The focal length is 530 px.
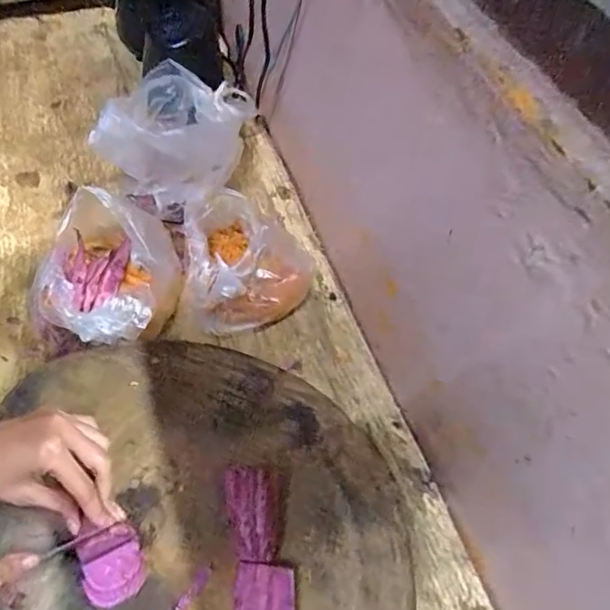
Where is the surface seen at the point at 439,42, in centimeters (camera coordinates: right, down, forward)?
(8.3, -16.5, 33.0)

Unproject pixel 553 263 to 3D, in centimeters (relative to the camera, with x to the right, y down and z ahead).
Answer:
(13.3, -2.4, 30.5)

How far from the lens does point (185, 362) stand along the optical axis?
48.0cm

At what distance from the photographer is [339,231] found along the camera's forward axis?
1.983 ft

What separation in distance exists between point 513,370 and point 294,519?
202 mm

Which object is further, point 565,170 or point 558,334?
point 558,334

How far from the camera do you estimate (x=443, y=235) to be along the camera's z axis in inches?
16.13

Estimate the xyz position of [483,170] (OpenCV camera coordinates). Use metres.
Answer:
(0.108, -0.084, 0.336)

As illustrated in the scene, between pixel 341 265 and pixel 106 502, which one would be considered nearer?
pixel 106 502

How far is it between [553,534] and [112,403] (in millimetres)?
337

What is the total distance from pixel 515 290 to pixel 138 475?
0.314 m

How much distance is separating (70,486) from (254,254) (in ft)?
0.883

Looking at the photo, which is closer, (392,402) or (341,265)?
(392,402)

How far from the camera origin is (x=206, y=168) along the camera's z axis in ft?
1.951

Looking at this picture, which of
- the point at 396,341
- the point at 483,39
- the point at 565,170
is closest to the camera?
the point at 565,170

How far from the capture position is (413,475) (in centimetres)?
51.6

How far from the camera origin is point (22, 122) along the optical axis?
65.1 cm

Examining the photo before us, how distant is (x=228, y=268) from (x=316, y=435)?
0.184 meters

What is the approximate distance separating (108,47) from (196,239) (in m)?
0.418

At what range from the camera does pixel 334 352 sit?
56.9cm

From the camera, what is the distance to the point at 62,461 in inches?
13.99

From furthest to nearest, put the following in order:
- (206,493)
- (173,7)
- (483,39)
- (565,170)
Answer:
1. (173,7)
2. (206,493)
3. (483,39)
4. (565,170)
